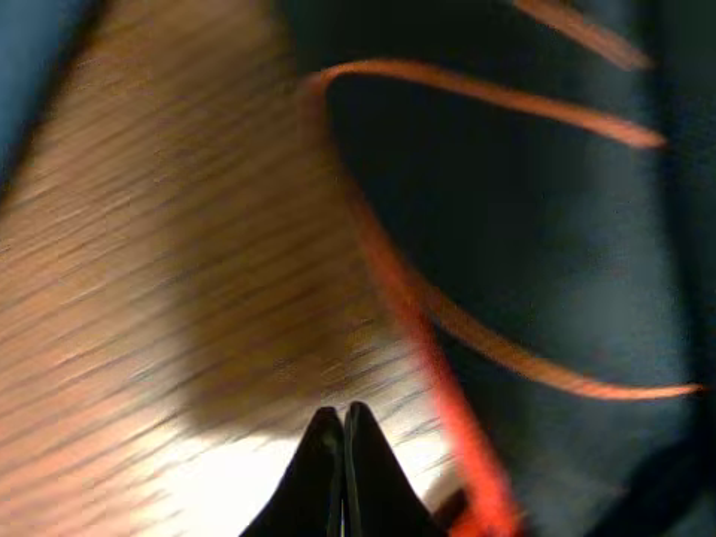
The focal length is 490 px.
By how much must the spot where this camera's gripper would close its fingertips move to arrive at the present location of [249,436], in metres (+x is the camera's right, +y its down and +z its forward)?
(-0.021, 0.004, 0.015)

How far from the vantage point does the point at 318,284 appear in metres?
0.10

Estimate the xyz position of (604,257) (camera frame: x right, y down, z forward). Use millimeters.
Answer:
(51, -2, 101)

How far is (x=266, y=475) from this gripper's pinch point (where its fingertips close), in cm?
2.7

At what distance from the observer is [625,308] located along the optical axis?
0.334 feet

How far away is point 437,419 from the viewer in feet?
0.35

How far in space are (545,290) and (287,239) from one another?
0.06 meters

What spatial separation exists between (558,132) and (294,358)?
73mm

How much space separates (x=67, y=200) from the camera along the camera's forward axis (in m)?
0.10

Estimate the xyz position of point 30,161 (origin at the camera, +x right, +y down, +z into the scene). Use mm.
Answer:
(-69, -22, 98)

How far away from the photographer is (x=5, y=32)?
3.65 inches

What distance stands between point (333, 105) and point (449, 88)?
0.076ft

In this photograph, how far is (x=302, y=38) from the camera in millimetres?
97

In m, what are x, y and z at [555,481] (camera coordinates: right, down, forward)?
(0.042, 0.045, 0.103)

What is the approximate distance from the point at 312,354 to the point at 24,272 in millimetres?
65

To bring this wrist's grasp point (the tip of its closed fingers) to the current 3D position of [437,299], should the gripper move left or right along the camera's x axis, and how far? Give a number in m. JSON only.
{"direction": "right", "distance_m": 0.020}

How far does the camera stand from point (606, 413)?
10.3 centimetres

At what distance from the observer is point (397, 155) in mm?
98

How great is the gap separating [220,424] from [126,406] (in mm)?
22

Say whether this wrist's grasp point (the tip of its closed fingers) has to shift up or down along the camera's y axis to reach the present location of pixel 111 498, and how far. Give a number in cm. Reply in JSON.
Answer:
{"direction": "down", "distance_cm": 2.0}

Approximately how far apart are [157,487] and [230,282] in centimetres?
5.2

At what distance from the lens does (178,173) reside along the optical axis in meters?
0.10
